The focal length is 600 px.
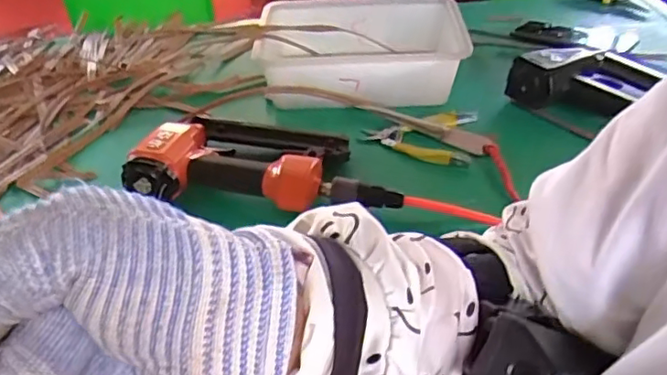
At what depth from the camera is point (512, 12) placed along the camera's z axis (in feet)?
3.28

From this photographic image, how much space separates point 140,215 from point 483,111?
0.67 meters

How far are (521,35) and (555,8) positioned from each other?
0.333ft

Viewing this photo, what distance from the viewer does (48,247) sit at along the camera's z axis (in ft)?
0.46

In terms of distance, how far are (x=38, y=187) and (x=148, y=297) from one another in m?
0.62

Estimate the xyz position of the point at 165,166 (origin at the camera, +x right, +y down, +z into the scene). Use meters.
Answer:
(-0.177, -0.021, 0.618)

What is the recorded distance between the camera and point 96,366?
0.514 ft

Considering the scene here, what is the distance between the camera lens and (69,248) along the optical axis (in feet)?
0.46

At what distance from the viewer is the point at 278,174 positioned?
63.1 cm

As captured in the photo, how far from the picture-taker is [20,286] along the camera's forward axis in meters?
0.14

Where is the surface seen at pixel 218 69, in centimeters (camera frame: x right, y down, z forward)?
(-18.4, -18.7, 95.6)

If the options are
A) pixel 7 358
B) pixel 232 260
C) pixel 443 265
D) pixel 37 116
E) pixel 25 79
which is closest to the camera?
pixel 7 358

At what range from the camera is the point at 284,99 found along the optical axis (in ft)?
2.67

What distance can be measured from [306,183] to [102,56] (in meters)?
0.55

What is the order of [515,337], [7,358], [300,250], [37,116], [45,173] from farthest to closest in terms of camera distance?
1. [37,116]
2. [45,173]
3. [515,337]
4. [300,250]
5. [7,358]

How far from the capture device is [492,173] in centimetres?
66.3

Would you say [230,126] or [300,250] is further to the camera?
[230,126]

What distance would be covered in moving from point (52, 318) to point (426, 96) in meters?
0.70

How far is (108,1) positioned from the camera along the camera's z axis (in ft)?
3.98

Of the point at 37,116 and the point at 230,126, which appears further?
the point at 37,116

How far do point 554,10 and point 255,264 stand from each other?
93.9 cm

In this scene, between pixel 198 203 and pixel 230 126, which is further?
pixel 230 126

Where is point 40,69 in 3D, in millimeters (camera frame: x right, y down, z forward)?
(-468, -189, 941)
